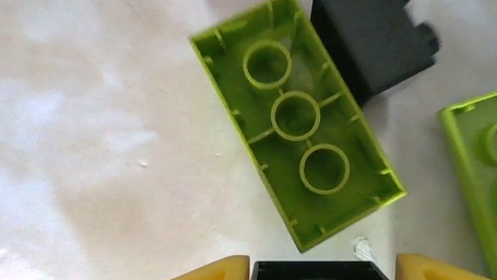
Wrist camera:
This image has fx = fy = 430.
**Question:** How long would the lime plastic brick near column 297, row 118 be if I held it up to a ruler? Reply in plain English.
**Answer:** I'd guess 6.3 cm.

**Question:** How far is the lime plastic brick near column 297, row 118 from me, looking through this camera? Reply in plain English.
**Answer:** Roughly 11.9 cm.

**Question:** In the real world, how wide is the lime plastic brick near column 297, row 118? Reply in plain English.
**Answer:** Just about 3.1 cm.

